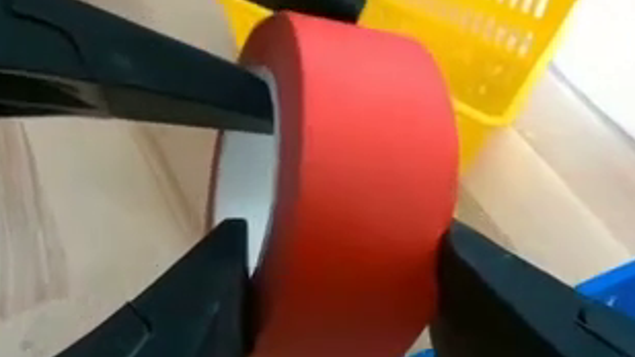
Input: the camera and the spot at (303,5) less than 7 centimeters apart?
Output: No
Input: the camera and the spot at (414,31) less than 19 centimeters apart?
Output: No
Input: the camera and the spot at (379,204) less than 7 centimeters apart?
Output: No
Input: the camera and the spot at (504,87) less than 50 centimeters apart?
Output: Yes
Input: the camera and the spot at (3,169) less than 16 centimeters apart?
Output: No
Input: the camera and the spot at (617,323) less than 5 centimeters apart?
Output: No
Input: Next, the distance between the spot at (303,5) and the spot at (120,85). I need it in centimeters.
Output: 3.6 centimeters
